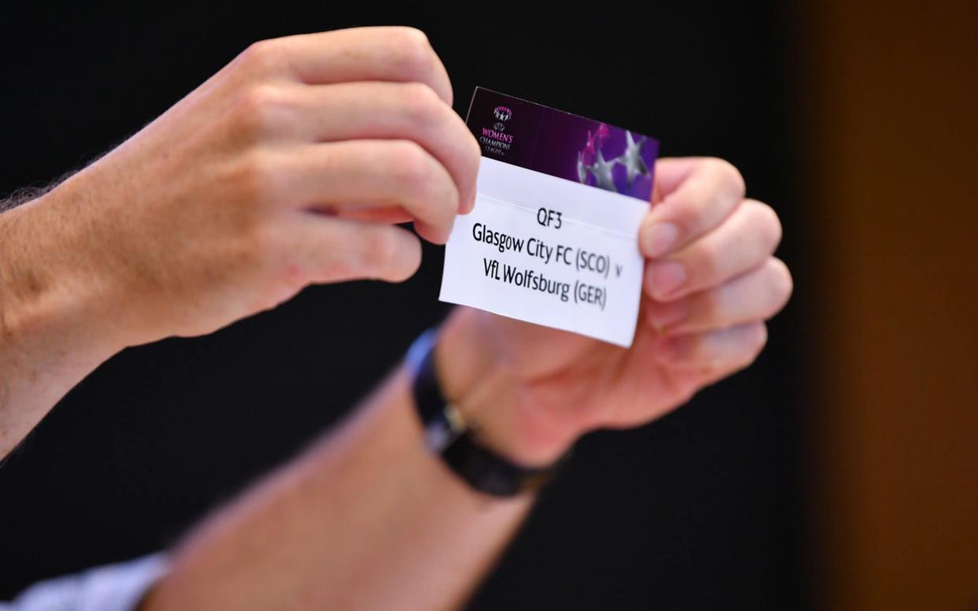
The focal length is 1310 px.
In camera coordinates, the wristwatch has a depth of 486 mm.
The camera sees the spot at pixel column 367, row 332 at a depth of 586 mm.
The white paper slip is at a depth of 379 mm.
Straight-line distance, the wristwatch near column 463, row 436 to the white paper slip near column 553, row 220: 132 mm.
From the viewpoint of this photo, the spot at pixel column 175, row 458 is 543 mm away.
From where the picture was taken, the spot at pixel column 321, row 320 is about 576 mm away.
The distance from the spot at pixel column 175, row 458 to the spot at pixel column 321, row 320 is 87 mm.
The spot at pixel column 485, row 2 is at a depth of 573 mm.
